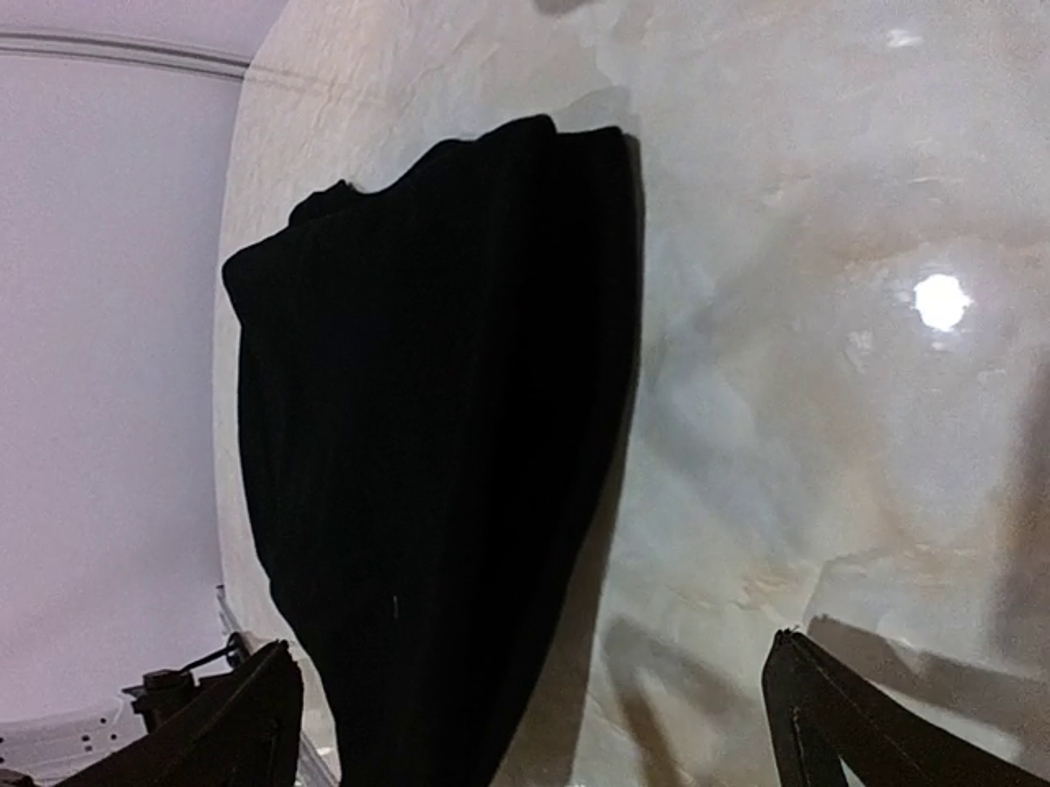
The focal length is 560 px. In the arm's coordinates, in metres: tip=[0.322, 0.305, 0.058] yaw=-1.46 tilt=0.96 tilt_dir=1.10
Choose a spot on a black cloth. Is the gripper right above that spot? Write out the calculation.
Black cloth: pixel (438, 336)
Spot straight below the gripper: (690, 609)
Offset right in the picture ~ -0.077 m
Offset up in the picture ~ 0.073 m
Picture right, in the arm's axes = (cos(yaw), sin(yaw)) = (cos(-1.46), sin(-1.46)) = (0.111, -0.994)
Picture up, in the arm's axes = (-sin(yaw), cos(yaw)) = (0.994, 0.111)
Move = offset right * picture right + offset up * picture up = -0.077 * (0.111, -0.994) + 0.073 * (0.994, 0.111) = (0.064, 0.085) m
Goal = tip + move = (0.322, 0.305) + (0.064, 0.085) = (0.386, 0.390) m
Distance to move = sqrt(0.064**2 + 0.085**2) = 0.106 m
Lined up (within 0.02 m)? 0.106 >= 0.02, so no
